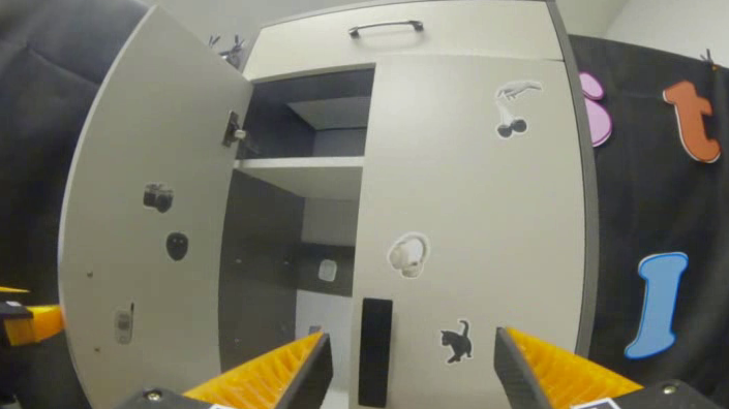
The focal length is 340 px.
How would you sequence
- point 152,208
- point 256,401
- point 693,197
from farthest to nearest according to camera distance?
point 693,197
point 152,208
point 256,401

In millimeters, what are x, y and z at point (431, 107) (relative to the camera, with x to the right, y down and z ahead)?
(77, -129, 369)

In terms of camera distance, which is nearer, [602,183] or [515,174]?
[515,174]

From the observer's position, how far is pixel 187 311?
0.368 meters

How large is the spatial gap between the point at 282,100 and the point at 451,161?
354 millimetres

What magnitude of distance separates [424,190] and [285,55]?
0.343 meters

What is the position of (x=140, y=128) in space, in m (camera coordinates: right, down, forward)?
(-0.240, -0.087, 0.287)

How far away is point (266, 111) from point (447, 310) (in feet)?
1.491

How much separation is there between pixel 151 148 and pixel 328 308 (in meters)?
0.536

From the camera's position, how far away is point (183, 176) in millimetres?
366

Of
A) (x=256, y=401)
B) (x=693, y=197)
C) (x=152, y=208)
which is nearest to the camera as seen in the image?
(x=256, y=401)

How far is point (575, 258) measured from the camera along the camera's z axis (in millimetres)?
302

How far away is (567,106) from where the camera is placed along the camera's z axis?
0.333 meters

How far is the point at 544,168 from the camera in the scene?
0.327 meters

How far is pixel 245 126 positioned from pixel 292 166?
114 mm

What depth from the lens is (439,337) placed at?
316 mm

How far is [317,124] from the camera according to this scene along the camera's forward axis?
71.6cm

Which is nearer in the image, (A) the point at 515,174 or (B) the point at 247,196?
(A) the point at 515,174

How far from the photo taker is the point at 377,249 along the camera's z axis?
1.151 ft

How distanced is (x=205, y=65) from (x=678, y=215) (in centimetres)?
100.1

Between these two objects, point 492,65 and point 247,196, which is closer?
point 492,65

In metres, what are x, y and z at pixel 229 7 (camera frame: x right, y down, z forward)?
(-0.890, -1.351, 1.606)

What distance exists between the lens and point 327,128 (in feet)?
2.436
